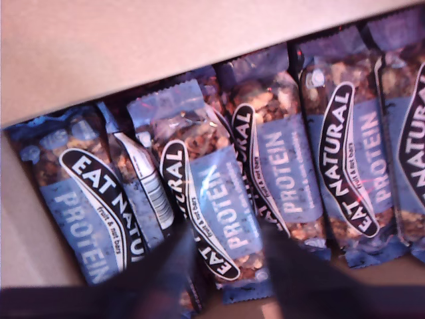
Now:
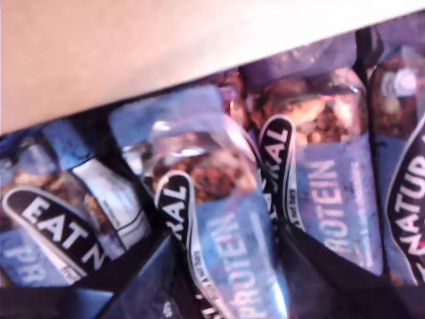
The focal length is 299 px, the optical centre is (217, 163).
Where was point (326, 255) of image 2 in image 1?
on the gripper
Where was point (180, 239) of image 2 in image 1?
[180, 191]
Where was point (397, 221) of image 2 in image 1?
[326, 172]
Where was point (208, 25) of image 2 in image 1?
[202, 37]
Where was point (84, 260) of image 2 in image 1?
[113, 203]
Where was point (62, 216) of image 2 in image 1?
[99, 170]
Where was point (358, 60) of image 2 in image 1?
[291, 68]
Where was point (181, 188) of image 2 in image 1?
[178, 152]
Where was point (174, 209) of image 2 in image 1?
[174, 168]
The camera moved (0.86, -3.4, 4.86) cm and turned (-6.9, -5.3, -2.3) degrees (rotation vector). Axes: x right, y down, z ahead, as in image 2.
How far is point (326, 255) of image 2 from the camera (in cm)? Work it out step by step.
In image 1: it moves with the camera, so can't triangulate
Estimated depth ≈ 9.5 cm
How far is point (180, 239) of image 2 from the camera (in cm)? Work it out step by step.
In image 1: (180, 191)
Lens distortion: small
Corrected for the turn = (180, 191) rotated by (6.9, 5.3, 2.3) degrees = (208, 154)
Parallax in y = 154 - 239 = -85 px
Pixels from centre = 154 - 163 = -9 px
Depth = (focal length · move down - pixels from centre · move ahead) / parallax = (299 · (-3.4) - (-9) · 4.86) / (-85) = (-1016.6 - (-43.74)) / (-85) = -972.86 / (-85) = 11.4 cm
